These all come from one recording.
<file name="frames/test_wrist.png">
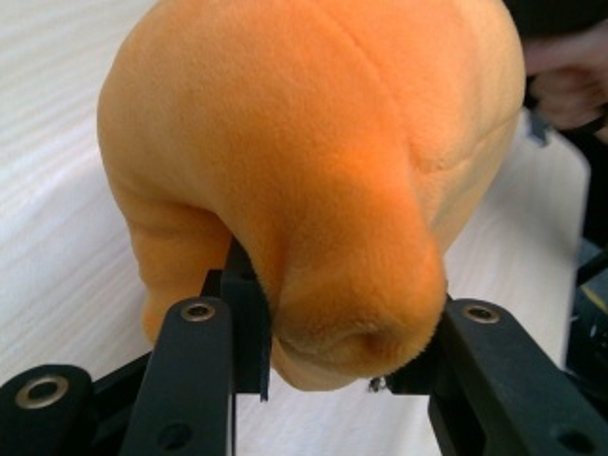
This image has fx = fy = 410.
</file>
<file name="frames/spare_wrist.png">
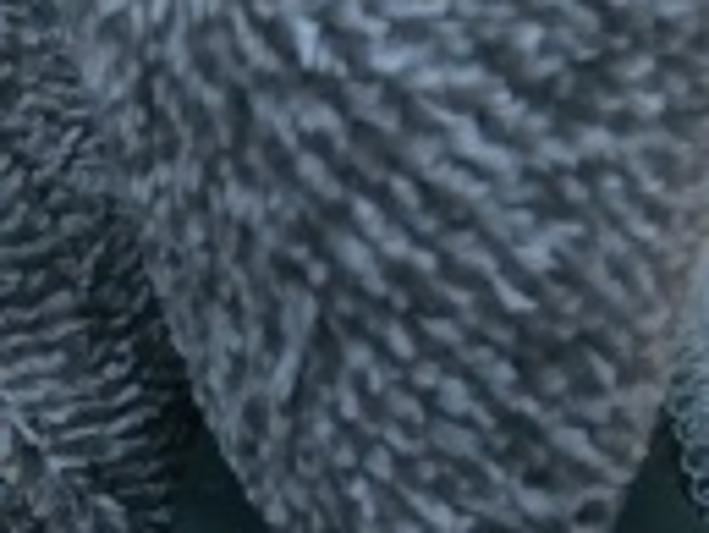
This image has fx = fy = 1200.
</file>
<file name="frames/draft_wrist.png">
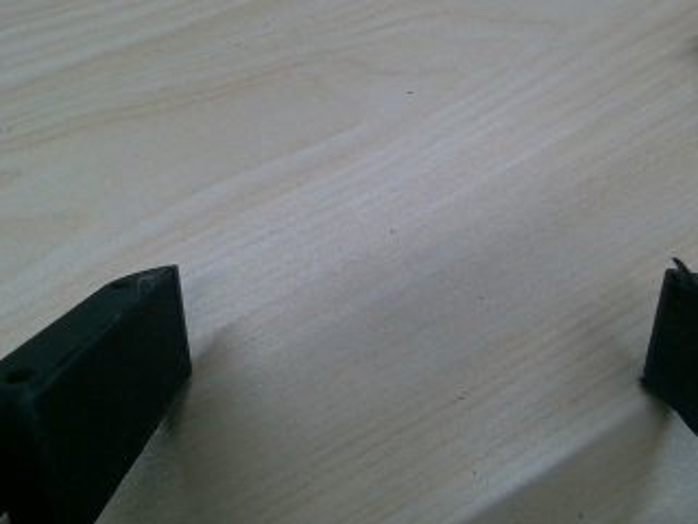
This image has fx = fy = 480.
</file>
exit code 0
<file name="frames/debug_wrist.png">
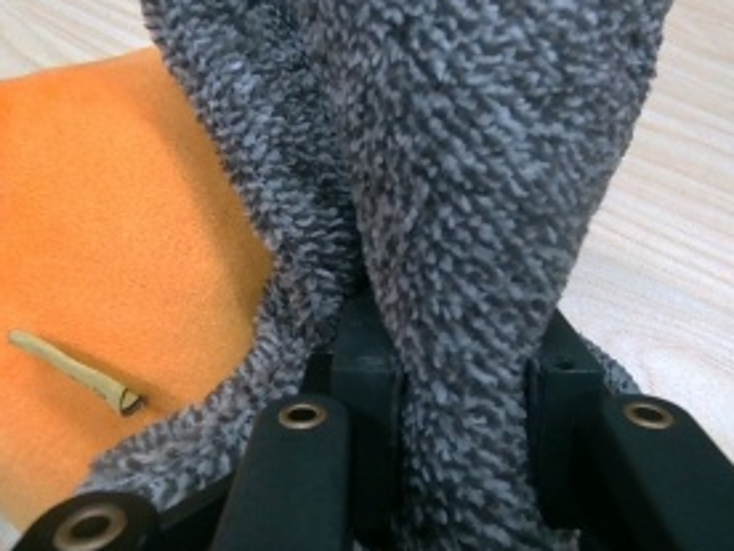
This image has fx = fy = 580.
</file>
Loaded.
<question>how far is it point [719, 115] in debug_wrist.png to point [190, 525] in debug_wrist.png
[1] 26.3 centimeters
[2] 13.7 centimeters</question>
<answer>1</answer>
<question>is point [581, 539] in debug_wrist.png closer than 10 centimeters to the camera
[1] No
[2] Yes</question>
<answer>2</answer>
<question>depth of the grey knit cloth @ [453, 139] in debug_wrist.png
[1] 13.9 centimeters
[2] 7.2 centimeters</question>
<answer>2</answer>
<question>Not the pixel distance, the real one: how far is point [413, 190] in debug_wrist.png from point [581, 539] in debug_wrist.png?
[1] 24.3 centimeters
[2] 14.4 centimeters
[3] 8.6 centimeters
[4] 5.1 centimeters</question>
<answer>4</answer>
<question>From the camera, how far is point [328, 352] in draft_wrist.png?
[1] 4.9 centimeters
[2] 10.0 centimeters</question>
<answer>2</answer>
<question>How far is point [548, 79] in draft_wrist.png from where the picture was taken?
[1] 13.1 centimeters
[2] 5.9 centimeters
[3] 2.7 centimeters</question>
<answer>1</answer>
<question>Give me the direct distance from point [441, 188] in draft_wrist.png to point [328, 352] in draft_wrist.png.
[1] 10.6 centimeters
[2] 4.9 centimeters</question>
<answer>2</answer>
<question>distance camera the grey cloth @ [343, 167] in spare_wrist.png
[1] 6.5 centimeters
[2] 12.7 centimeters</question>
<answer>1</answer>
